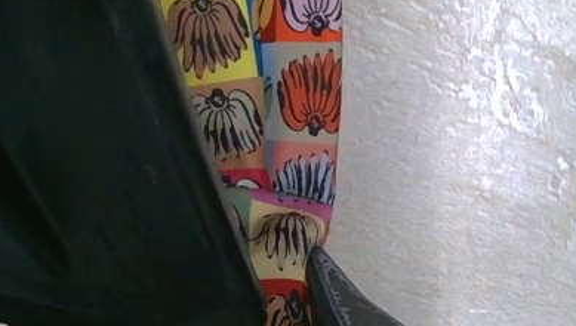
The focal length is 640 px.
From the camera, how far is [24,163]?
0.230 ft

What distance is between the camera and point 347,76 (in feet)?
0.511

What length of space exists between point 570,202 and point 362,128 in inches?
2.13

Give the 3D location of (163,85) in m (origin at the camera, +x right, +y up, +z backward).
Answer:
(-0.013, 0.008, -0.067)

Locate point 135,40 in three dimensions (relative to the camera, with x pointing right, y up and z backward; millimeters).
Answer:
(-15, 12, -63)

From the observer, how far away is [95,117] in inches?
2.70

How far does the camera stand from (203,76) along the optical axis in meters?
0.151

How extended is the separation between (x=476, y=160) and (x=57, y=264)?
4.26 inches

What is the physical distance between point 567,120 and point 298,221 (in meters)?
0.071

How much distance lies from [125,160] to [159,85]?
1.1 cm

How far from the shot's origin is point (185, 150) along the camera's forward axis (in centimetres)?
7.4

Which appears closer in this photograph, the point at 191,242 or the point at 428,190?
the point at 191,242

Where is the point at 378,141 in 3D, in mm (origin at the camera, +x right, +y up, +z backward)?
(22, 5, -156)

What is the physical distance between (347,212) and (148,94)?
0.311ft

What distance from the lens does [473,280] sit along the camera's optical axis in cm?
15.8

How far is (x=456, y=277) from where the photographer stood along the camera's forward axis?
0.158m

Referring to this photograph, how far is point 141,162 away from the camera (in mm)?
74

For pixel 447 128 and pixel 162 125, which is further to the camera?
pixel 447 128

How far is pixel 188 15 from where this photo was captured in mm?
150
